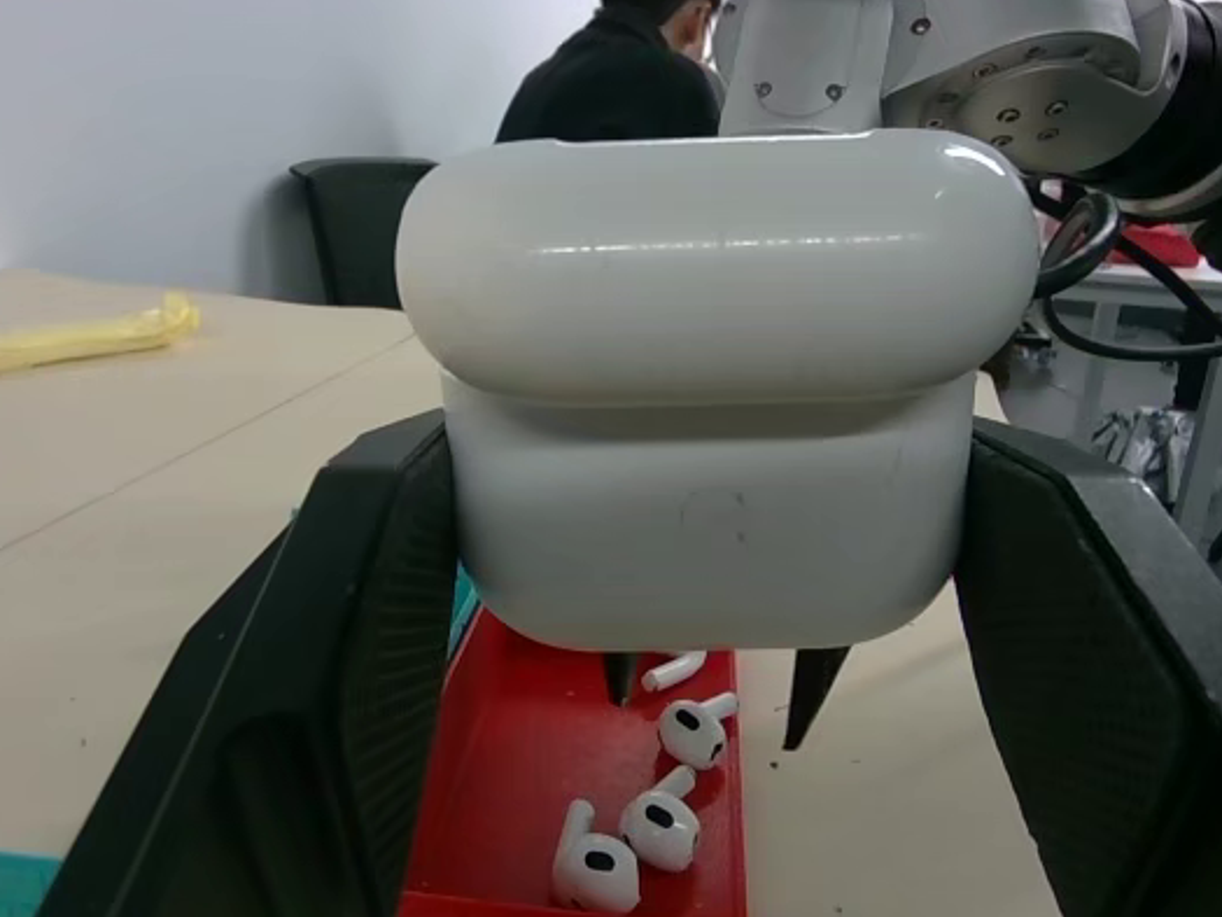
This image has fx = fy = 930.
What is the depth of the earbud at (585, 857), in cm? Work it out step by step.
Actual size ≈ 1.8 cm
Opposite edges: (556, 857), (635, 857)
Size in pixels = 635 − 556 = 79 px
Distance from the camera = focal length × actual size / size in pixels = 930 × 1.8 / 79 = 21.2 cm
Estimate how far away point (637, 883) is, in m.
0.207
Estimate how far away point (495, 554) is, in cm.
8.8
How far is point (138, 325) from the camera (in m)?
0.664
